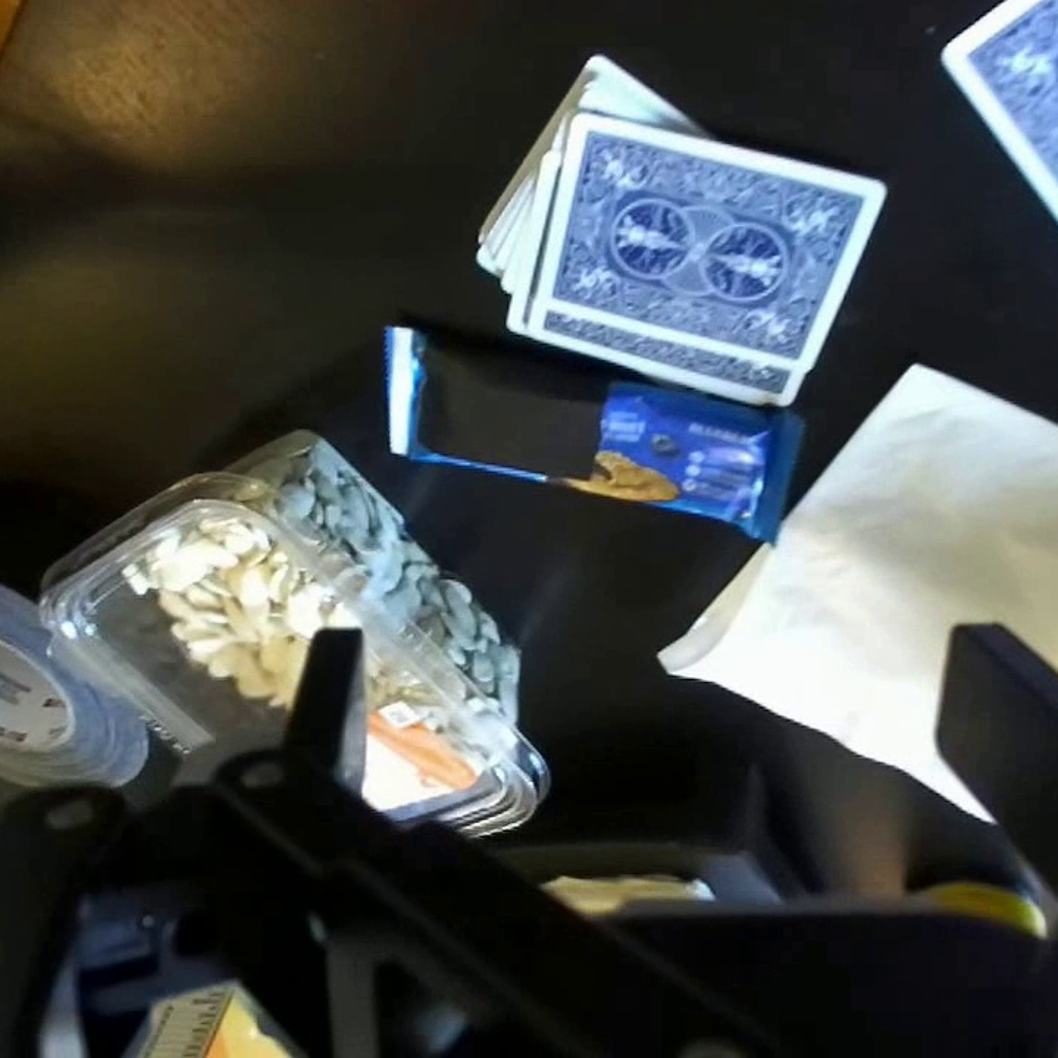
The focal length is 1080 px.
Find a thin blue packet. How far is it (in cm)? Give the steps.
Location: (526, 413)
Endpoints: (388, 384), (788, 476)
Size in pixels = √((788 - 388)² + (476 - 384)²) = 410 px
Physical size ≈ 13.9 cm
Distance from the camera = focal length × physical size / size in pixels = 1080 × 13.9 / 410 = 36.6 cm
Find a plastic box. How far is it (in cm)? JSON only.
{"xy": [265, 556], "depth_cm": 37.4}
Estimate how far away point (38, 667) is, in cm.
48.8
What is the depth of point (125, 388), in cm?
42.4
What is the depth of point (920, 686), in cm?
41.6
